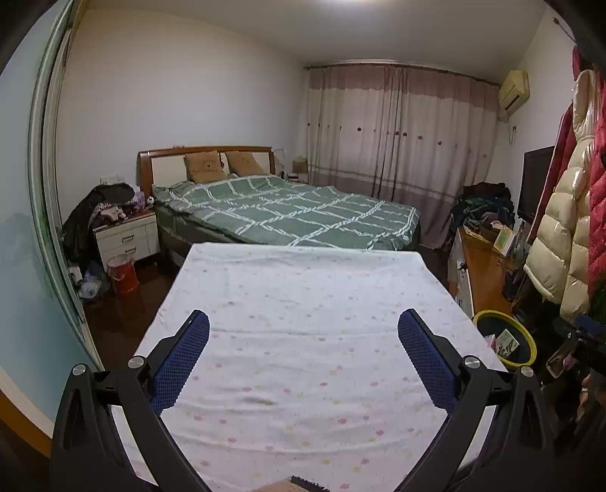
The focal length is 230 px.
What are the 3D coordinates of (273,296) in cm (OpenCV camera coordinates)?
(-5.3, 9.1, 44.4)

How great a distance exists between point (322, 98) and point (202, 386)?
3.855m

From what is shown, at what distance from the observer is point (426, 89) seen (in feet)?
7.332

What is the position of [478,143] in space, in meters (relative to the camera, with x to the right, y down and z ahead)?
(2.305, -1.378, 2.132)

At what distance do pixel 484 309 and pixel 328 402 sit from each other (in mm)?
853

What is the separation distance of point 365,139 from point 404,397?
334.5 cm

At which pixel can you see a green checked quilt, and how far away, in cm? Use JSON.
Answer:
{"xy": [288, 212], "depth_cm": 165.3}

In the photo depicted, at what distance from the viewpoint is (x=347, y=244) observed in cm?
114.8

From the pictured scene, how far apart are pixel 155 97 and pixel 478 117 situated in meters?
3.759

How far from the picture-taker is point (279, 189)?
97.45 inches

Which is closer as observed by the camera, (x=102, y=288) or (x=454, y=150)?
(x=102, y=288)

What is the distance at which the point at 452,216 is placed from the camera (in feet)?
7.295

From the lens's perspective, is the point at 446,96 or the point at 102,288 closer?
the point at 102,288

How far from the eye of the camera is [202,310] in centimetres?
38.2

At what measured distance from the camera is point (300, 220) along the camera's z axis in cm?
151.1

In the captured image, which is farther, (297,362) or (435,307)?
(435,307)

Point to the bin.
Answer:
(528, 335)

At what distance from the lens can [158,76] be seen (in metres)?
1.507

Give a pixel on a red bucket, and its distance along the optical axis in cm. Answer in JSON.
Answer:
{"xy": [123, 274], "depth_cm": 136.0}

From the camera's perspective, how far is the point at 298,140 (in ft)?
11.674
